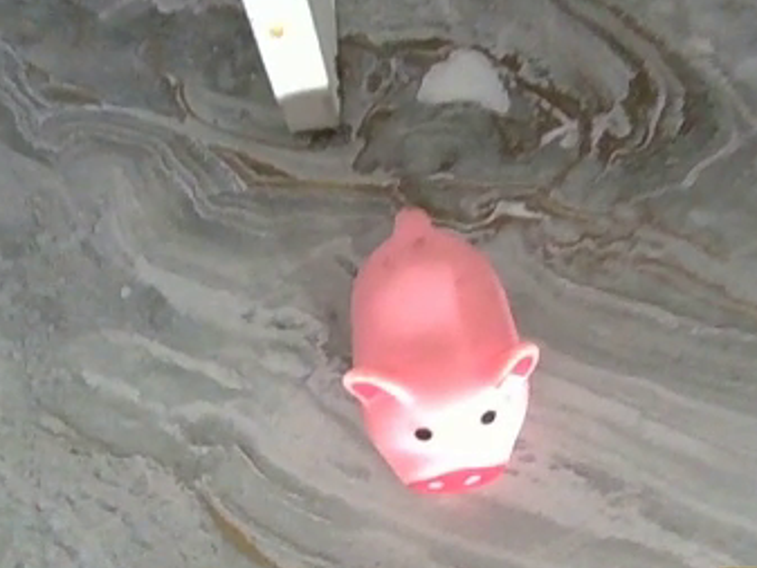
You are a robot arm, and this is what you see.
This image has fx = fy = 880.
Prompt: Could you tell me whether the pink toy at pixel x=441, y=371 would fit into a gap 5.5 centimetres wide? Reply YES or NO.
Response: YES

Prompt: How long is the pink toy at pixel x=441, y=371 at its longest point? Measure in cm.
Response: ~4.5 centimetres

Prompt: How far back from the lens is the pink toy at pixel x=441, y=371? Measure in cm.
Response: ~14.7 centimetres

